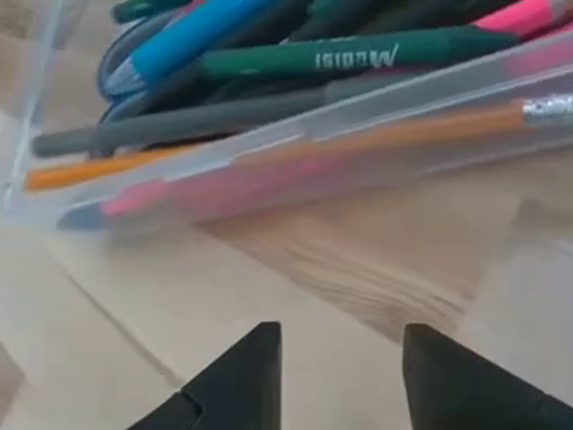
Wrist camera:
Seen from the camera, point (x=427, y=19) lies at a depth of 14.9 centimeters.
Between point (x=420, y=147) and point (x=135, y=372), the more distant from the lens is point (x=135, y=372).
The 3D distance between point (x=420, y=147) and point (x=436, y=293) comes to 3.9 centimeters.
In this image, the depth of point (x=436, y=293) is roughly 13.3 centimeters.
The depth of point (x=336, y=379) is 14.0 centimeters.
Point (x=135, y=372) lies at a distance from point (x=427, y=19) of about 14.0 centimeters.
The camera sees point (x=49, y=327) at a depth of 22.4 centimeters.
